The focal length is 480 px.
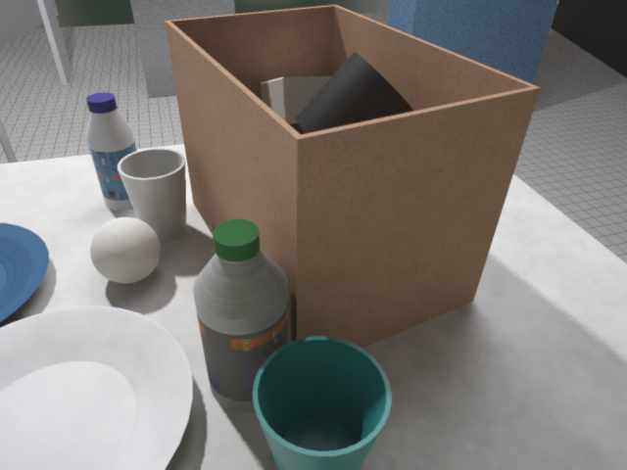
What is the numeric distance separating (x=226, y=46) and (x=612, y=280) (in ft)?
1.60

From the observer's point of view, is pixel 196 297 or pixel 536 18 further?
pixel 536 18

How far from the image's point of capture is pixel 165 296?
1.573 feet

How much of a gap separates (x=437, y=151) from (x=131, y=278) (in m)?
0.31

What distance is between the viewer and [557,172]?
7.494 feet

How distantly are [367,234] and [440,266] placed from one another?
0.10 m

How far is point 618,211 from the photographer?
2.02m

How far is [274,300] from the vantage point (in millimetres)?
324

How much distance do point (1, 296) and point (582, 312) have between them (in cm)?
57.2

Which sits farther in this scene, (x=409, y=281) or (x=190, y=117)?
(x=190, y=117)

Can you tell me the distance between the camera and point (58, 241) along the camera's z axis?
546mm

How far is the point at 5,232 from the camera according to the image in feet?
1.75

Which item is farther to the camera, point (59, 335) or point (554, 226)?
point (554, 226)

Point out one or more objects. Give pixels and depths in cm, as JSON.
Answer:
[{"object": "bottle", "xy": [239, 312], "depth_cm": 31.4}, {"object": "cup", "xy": [157, 193], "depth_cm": 50.0}, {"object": "ball", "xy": [125, 250], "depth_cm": 45.2}]

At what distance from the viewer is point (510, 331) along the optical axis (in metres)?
0.45

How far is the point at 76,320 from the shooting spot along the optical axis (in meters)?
0.43

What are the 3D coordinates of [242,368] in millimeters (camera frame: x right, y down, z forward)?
(-51, 97, 344)

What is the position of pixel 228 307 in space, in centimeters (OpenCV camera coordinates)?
(-5.6, 4.8, 31.3)
